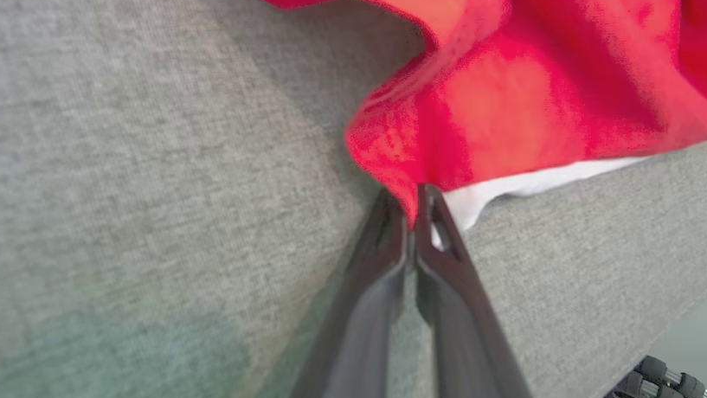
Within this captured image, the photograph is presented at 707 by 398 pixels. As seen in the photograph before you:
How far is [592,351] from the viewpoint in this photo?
0.124m

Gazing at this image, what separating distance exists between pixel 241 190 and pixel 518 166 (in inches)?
2.76

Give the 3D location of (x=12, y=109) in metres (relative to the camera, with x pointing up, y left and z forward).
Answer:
(0.015, 0.055, 0.071)

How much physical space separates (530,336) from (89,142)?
0.110 metres

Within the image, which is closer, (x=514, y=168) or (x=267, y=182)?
(x=267, y=182)

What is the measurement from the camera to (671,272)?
0.144m

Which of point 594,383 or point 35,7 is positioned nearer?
point 35,7

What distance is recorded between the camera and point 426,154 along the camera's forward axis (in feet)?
0.326

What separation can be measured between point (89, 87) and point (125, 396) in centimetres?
5.3

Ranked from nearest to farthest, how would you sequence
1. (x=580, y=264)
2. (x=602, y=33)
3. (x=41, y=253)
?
(x=41, y=253)
(x=602, y=33)
(x=580, y=264)

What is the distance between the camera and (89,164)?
0.245ft

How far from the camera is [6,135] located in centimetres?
7.0

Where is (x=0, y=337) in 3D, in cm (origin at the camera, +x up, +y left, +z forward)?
(-2.1, 5.4, 6.9)

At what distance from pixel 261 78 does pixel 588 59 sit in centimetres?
8.3

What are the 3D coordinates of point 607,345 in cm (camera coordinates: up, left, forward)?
(-4.6, -7.9, 12.8)

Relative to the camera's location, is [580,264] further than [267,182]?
Yes

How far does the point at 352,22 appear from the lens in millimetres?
96

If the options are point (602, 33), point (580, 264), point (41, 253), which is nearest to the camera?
point (41, 253)

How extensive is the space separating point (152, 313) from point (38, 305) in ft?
0.055

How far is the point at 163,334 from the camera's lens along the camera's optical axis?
7.8 centimetres

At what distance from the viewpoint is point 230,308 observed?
0.270 feet

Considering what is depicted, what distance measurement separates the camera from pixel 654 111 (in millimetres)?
111

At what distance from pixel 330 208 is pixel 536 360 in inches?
2.85
